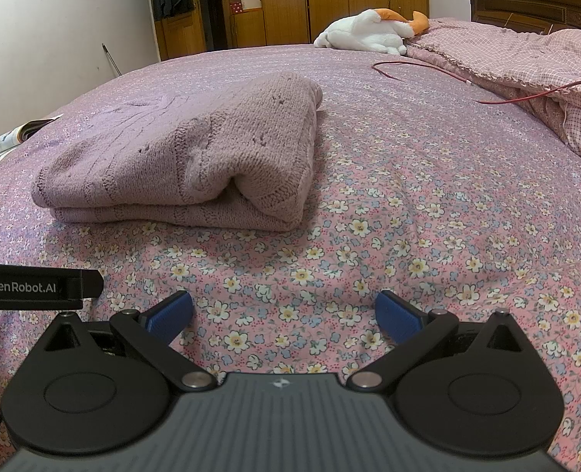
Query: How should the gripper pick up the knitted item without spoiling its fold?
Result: Slide one finger under the folded layers, pinch them together gently, and lift slowly.
Query: Does the spot at [80, 227] lie beyond 0.1m of the camera?
Result: Yes.
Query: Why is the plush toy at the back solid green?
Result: It isn't green; it's white and orange.
Query: How far is the spot at [483, 166] from the sweater at [191, 159] in m?
Result: Close to 0.251m.
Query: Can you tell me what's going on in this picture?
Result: A black robot gripper with blue pads hovers over a flower-patterned bedspread where a folded pinkish knit garment lies, with a plush toy and a bunched-up cover farther back.
